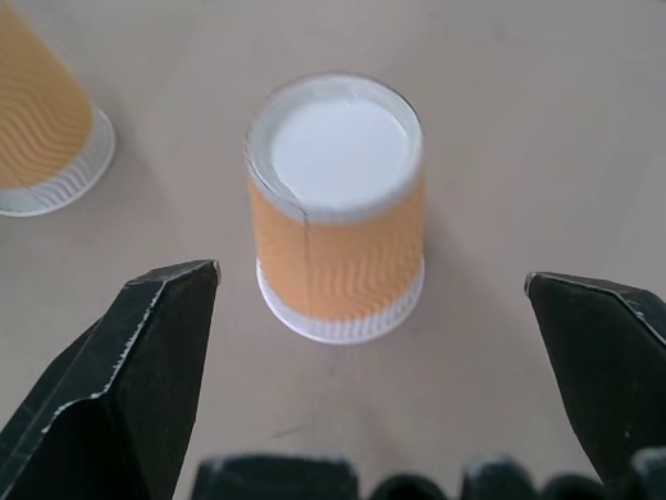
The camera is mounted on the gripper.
How far back from the lens is the surface at (8, 310)?
(A) 21.7 cm
(B) 11.6 cm
(C) 6.2 cm
(A) 21.7 cm

Give the 3D distance separating the surface at (60, 267) and the surface at (8, 168).
(A) 10.3 cm
(B) 2.2 cm
(C) 4.7 cm
(D) 1.0 cm
(C) 4.7 cm

Say the depth of the surface at (281, 267).
(A) 18.3 cm
(B) 87.6 cm
(C) 52.0 cm
(D) 30.9 cm
(A) 18.3 cm

For the log: distance between the surface at (424, 350) and the surface at (8, 310)?
(A) 35.7 cm
(B) 17.9 cm
(B) 17.9 cm

Which is the closer of the two, the surface at (8, 168) or the surface at (329, 262)?
(A) the surface at (329, 262)
(B) the surface at (8, 168)
(A) the surface at (329, 262)

Estimate depth: the surface at (424, 350).
(A) 81.3 cm
(B) 160.6 cm
(C) 41.1 cm
(D) 20.8 cm
(D) 20.8 cm

